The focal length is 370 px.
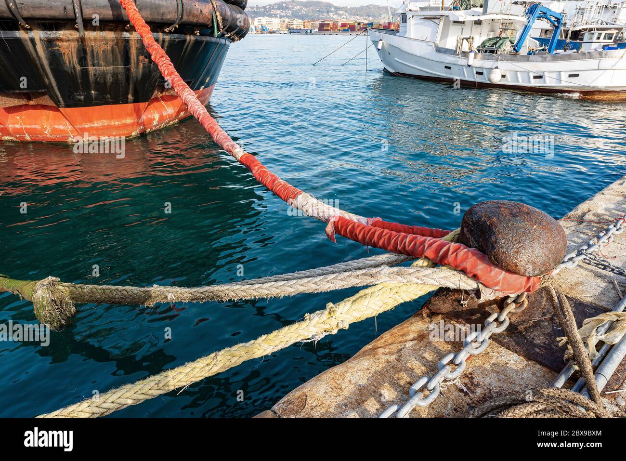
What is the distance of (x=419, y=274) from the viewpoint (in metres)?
3.28

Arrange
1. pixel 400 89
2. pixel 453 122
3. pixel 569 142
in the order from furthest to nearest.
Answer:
pixel 400 89 > pixel 453 122 > pixel 569 142

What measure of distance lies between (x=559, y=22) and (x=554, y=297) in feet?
100

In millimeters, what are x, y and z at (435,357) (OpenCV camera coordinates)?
(1052, 1092, 3195)

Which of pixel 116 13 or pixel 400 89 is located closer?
pixel 116 13

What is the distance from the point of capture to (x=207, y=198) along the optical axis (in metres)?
8.94

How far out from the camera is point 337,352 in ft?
15.2

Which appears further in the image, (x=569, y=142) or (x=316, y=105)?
(x=316, y=105)

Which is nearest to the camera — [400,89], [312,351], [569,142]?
[312,351]

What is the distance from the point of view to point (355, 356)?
3.49m

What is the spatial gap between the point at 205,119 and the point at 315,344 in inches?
145

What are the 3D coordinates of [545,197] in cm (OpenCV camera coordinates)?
(598, -85, 952)

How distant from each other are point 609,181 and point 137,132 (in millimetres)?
14582

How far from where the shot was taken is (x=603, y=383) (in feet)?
8.91

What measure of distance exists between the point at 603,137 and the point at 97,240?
18.3 metres

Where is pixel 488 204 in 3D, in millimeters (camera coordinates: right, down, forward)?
(1594, -241, 3367)

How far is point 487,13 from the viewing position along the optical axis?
26.0 meters

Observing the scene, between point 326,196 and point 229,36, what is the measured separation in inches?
443

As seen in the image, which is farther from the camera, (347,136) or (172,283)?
(347,136)

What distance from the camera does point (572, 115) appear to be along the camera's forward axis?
18.5 meters

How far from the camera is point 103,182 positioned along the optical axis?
9.28m

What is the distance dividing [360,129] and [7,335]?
44.6ft
